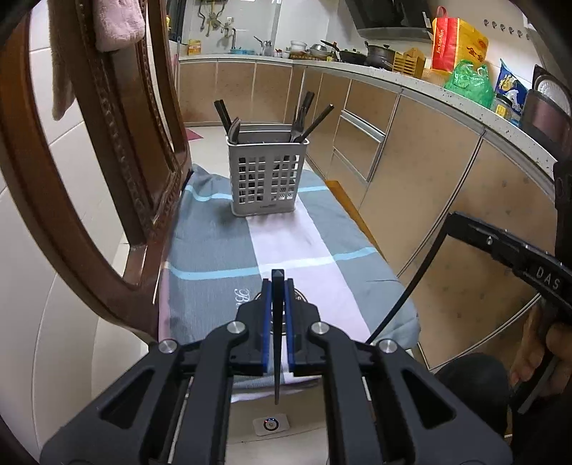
Of the two, point <204, 185> and the grey slotted utensil holder at <267, 171>, the farther is point <204, 185>.
Point <424, 246> is at a depth of 0.629 m.
Point <276, 190> is at a depth of 0.423 m.
Comparing point <303, 140> with point <398, 339>, the nearer to the camera is point <398, 339>.
In camera coordinates, point <433, 367> has a depth of 0.512 m.
Measured from the camera, point <439, 330> is 0.528 m away.
A straight line from point <424, 246> to the grey slotted utensil holder at <267, 171> would be 0.598 m long.
